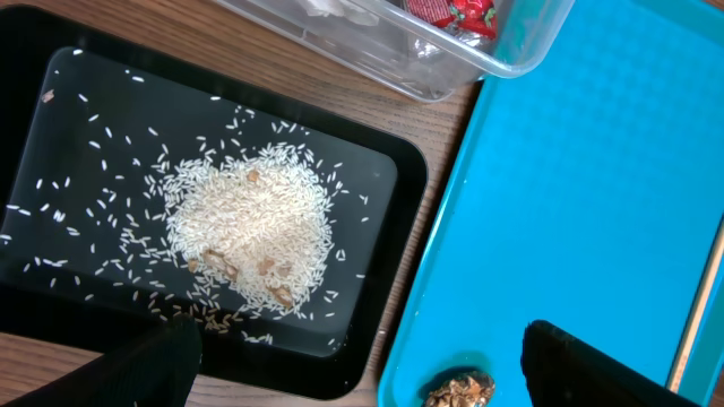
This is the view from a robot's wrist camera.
the black tray near <295, 366> up/down from approach axis (gripper frame) (mm; count up as positive): -157
the black tray near <295, 366> lateral offset from jaws (mm; use signs: + is right): -50
lens-to-black tray near <295, 366> distance (mm): 274
